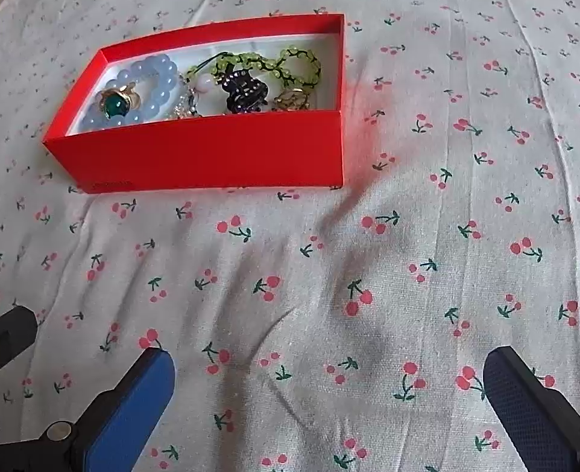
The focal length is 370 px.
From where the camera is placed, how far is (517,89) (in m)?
0.215

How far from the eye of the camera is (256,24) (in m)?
0.209

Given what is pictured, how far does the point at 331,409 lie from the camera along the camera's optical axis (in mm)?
143

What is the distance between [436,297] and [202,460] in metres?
0.133

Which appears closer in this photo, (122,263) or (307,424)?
(307,424)

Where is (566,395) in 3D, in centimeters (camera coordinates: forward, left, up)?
(12.4, -12.5, -7.4)

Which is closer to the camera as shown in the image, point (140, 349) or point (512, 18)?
point (140, 349)

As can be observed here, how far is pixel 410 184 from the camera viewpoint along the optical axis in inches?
7.48

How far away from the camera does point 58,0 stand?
423mm

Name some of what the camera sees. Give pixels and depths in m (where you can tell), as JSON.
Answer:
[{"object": "green beaded string", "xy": [281, 66]}, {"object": "green stone", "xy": [117, 103], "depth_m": 0.201}, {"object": "pale blue bead bracelet", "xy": [156, 77]}, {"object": "red box", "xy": [221, 154], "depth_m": 0.188}, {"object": "dark clip", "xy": [242, 93], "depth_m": 0.183}]

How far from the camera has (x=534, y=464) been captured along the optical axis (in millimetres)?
62

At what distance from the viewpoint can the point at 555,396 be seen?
0.219 ft

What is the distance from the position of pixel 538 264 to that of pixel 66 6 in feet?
2.162

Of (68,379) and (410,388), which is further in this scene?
(68,379)

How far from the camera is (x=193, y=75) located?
0.216 metres

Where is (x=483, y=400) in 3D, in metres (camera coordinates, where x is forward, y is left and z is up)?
(0.135, -0.083, -0.073)

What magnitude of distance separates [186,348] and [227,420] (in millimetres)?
42

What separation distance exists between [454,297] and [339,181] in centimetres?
8.7
